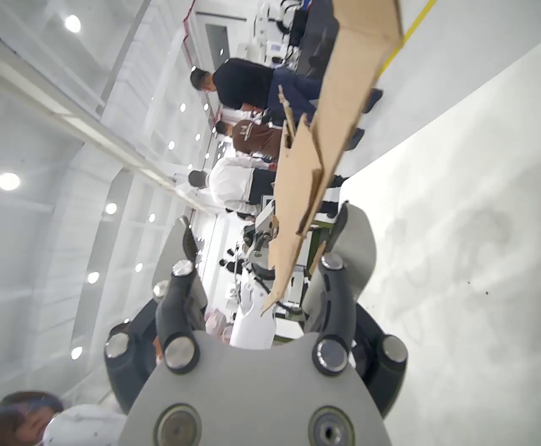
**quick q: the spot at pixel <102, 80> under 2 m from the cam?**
no

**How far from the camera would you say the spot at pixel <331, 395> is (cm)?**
5.0 cm

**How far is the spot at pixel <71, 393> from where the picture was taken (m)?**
3.488 m

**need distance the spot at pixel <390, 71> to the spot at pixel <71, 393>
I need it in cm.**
701.1 cm

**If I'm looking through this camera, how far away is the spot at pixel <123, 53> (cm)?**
358.4 cm

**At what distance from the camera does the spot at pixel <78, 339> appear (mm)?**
3802 mm

